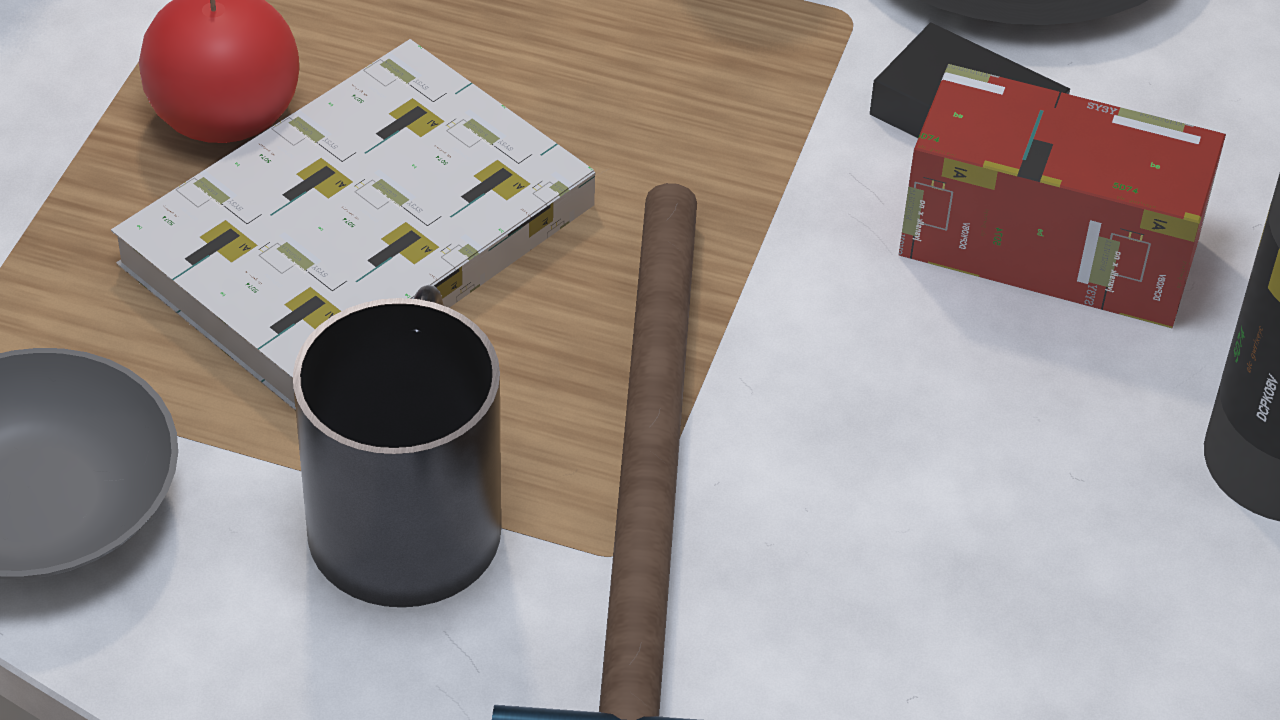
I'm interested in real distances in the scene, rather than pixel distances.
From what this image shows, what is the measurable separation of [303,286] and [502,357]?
0.097m

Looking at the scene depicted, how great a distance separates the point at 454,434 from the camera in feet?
3.750

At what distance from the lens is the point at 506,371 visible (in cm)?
130.4

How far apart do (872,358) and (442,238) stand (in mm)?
209

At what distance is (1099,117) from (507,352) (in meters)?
0.298

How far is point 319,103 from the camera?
138.4cm

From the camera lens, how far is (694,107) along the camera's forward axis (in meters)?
1.425

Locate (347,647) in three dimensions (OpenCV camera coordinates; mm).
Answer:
(-124, 122, 1199)

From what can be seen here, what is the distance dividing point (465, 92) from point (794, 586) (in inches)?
12.67

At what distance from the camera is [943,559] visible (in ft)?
4.068

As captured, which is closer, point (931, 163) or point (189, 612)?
point (189, 612)

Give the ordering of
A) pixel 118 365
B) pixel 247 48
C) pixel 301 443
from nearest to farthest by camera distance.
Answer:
1. pixel 301 443
2. pixel 118 365
3. pixel 247 48

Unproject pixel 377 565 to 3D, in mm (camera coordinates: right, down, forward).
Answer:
(-111, 87, 1192)

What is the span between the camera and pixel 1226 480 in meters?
1.265

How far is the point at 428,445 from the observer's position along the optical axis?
3.736 feet

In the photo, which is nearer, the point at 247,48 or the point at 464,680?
the point at 464,680

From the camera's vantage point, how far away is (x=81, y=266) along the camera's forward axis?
4.393 feet
